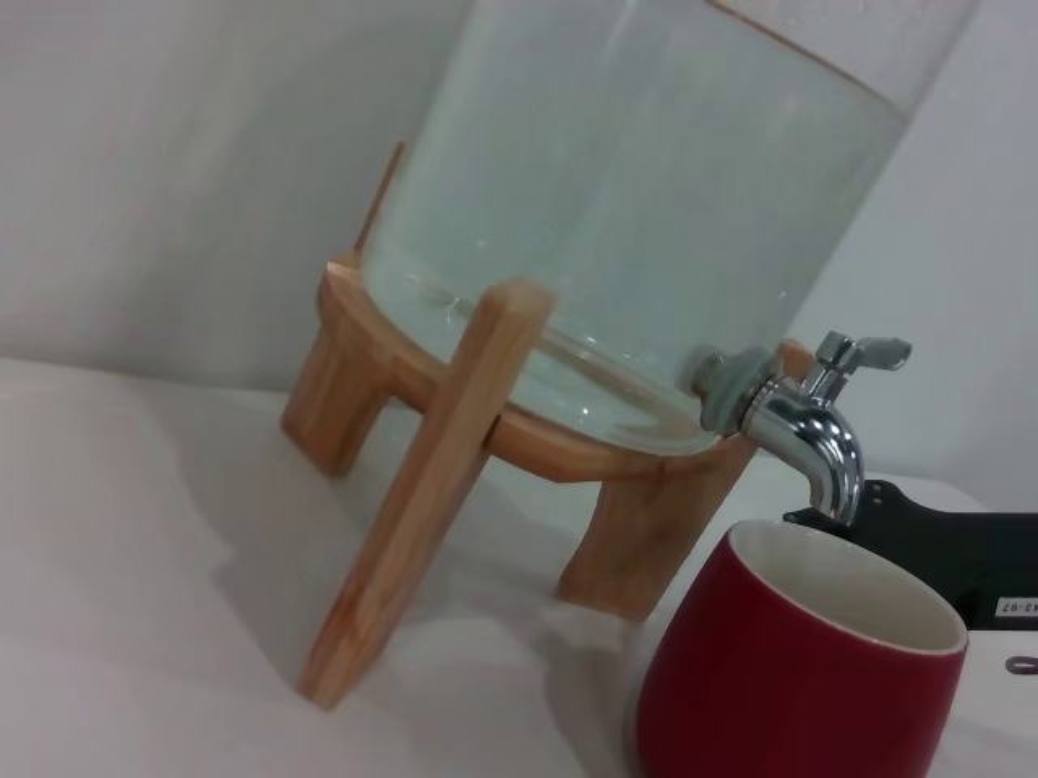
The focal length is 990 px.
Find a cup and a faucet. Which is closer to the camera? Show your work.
Cup: pixel (779, 683), depth ≈ 26.5 cm
Faucet: pixel (803, 425), depth ≈ 29.3 cm
Comparison: 26.5 < 29.3
Closer to the camera: cup
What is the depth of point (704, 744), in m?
0.279
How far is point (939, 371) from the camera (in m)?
0.744
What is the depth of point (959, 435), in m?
0.809
